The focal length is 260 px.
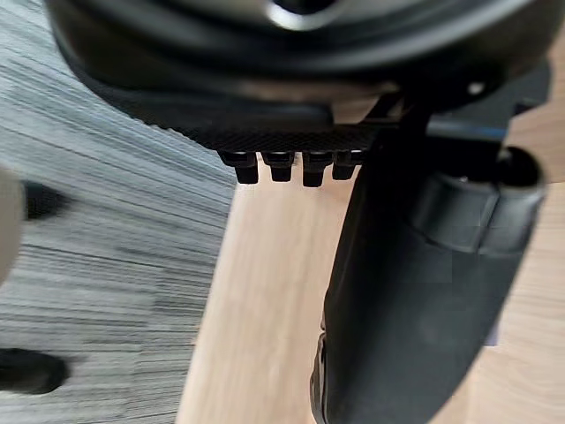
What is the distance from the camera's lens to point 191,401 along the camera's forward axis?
604 millimetres

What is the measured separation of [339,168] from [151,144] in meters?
0.581

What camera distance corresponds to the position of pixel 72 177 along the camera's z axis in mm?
503

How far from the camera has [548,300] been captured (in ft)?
1.480

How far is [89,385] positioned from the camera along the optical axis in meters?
0.518

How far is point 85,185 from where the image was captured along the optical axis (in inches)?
20.24

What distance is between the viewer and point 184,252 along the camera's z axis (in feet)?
2.057

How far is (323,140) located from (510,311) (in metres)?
0.607

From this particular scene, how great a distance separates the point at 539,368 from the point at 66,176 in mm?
907

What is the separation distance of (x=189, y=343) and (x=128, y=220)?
1.045 ft

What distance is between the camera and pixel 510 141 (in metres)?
0.386

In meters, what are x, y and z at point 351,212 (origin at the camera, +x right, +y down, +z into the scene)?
(0.014, -0.003, 0.064)

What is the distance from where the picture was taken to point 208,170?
0.661m

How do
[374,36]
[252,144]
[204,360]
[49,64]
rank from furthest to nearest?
[204,360]
[49,64]
[252,144]
[374,36]

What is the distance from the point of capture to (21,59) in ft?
1.476

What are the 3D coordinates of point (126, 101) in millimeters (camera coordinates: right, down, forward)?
(-35, -26, 56)

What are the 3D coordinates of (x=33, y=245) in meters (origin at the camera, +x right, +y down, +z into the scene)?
(-0.468, 0.036, 0.469)

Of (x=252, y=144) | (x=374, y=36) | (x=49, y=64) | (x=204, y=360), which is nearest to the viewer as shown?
(x=374, y=36)

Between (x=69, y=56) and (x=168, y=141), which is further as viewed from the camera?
(x=168, y=141)

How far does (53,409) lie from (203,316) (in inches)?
12.19

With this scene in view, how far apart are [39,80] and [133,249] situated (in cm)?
34.9

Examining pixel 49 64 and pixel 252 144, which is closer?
pixel 252 144

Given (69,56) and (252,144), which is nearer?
(69,56)
